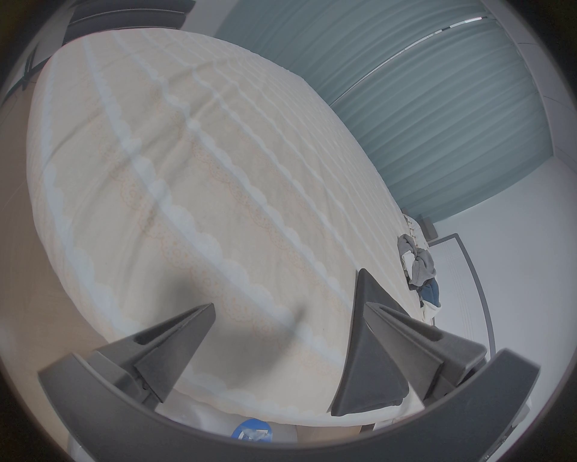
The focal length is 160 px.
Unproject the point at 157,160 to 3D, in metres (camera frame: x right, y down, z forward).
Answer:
(-0.109, -0.059, 0.100)

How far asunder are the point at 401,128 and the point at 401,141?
4.69 inches

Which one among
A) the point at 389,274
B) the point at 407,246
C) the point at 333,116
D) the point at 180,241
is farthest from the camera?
the point at 333,116

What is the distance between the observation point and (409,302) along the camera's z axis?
44.4 centimetres

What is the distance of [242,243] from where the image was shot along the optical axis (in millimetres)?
128

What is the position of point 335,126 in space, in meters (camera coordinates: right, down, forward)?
(0.232, -0.506, 0.650)

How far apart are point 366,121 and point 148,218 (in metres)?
1.628

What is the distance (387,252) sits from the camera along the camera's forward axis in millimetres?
412

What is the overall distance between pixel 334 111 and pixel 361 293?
1.549 meters

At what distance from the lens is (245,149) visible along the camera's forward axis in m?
0.175

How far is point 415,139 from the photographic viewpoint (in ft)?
3.374

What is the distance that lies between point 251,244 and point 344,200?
9.74 inches

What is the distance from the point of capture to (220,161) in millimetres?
144

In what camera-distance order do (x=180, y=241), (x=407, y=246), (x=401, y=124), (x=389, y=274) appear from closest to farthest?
(x=180, y=241)
(x=389, y=274)
(x=407, y=246)
(x=401, y=124)

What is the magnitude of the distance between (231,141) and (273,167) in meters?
0.062

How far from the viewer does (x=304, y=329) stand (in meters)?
0.133

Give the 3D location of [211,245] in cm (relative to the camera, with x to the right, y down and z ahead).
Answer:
(-5.7, 1.1, 11.1)

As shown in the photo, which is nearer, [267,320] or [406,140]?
[267,320]

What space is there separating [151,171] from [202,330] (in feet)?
0.397

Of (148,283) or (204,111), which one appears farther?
(204,111)

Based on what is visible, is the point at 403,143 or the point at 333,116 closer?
the point at 333,116

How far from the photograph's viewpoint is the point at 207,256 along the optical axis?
106 mm

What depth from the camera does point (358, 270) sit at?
245mm
